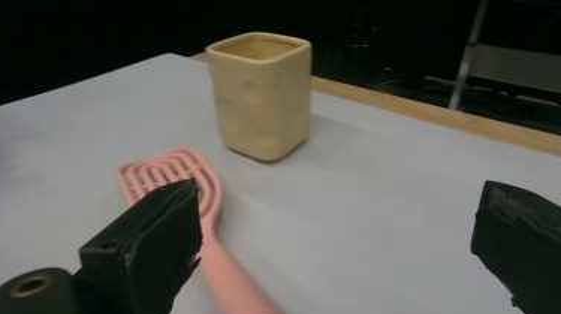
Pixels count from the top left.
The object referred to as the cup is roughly 5.5in long.
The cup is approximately 3.8in in width.
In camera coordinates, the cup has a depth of 10.9in.
